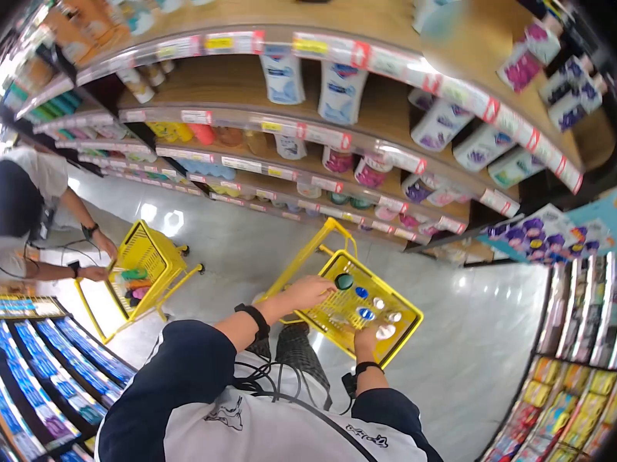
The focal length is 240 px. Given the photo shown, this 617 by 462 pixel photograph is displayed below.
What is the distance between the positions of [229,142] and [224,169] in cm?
24.9

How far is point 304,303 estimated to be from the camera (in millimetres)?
488

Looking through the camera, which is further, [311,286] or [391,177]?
[391,177]

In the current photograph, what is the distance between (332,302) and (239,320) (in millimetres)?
706

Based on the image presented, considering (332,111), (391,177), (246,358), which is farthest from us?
(391,177)

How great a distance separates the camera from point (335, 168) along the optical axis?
671 mm

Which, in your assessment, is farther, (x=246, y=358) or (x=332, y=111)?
(x=246, y=358)

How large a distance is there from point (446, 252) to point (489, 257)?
275 mm

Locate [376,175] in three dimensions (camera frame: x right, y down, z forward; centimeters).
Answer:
(18.1, -15.0, 60.4)

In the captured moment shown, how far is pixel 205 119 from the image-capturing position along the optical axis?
48.4 cm

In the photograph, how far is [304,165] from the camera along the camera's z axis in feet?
2.264

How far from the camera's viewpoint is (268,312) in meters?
0.431

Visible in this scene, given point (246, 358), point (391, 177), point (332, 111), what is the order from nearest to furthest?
point (332, 111) → point (246, 358) → point (391, 177)

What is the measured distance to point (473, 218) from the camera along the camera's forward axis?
691 mm

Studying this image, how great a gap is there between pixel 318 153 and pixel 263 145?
16.5cm

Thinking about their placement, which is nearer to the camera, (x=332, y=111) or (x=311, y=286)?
(x=332, y=111)

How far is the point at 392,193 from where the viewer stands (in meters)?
0.718

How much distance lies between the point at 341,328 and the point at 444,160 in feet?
2.597

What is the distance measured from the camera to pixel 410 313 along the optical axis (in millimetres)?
850

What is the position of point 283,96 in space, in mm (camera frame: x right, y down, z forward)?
(-49, -275, 427)

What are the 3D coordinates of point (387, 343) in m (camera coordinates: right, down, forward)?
(0.324, 0.449, 0.843)

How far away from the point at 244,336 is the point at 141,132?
771mm

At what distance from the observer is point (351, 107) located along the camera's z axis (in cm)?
38.8
